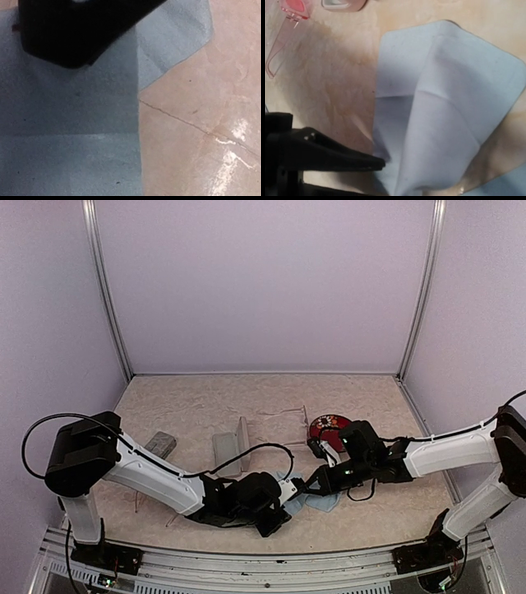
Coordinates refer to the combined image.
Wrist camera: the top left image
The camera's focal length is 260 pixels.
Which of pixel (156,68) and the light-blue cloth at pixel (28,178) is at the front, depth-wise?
The light-blue cloth at pixel (28,178).
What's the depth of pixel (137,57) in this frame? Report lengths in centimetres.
12.3 centimetres.
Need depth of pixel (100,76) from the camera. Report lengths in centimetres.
11.8 centimetres.
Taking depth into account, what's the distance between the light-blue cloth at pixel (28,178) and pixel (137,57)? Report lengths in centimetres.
7.4 centimetres.
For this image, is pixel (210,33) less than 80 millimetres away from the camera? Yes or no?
No.
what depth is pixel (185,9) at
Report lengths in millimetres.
135 millimetres.
